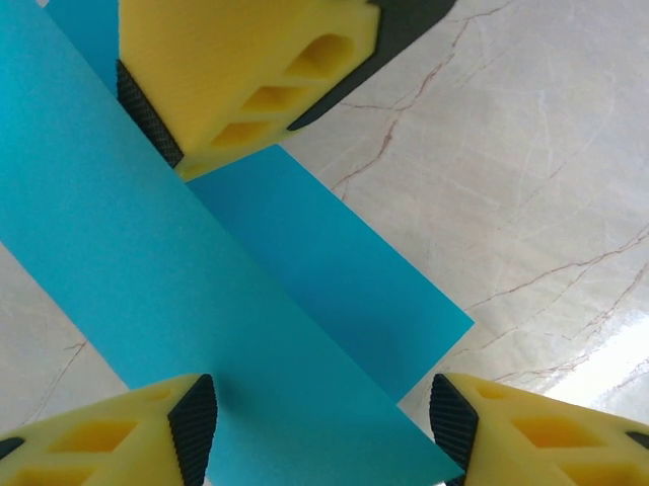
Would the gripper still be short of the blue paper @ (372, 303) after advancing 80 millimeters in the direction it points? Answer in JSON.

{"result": false}

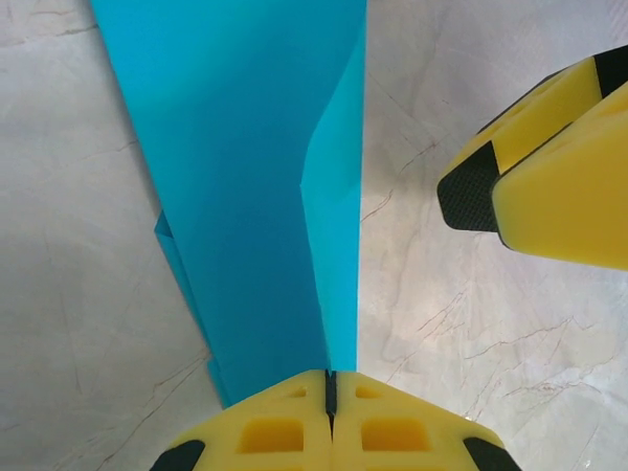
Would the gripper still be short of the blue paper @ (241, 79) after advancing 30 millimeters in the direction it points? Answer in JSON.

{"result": true}

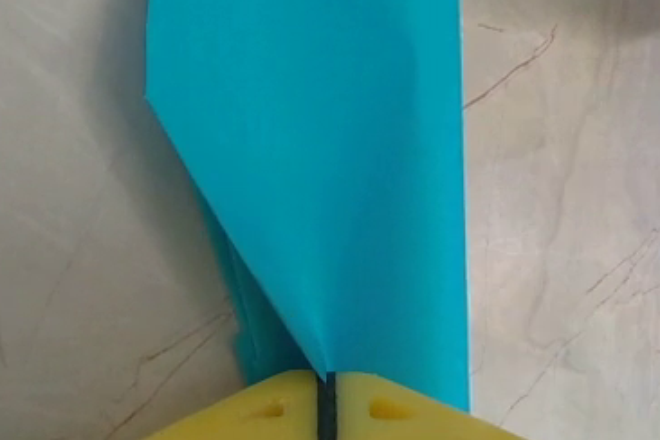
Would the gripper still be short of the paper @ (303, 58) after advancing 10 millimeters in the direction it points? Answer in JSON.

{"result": true}

